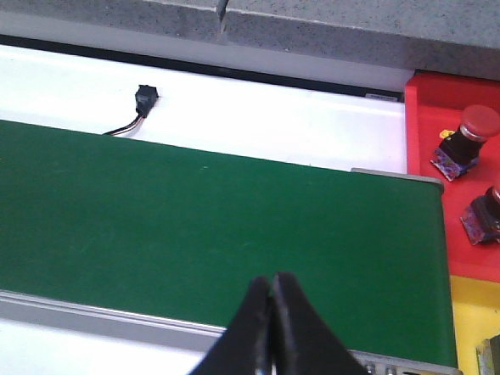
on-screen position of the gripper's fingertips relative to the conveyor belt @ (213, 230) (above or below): below
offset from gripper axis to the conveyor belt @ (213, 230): left 4.7 cm / down 6.7 cm
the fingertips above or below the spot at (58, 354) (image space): above
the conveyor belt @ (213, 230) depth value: 31.9 cm
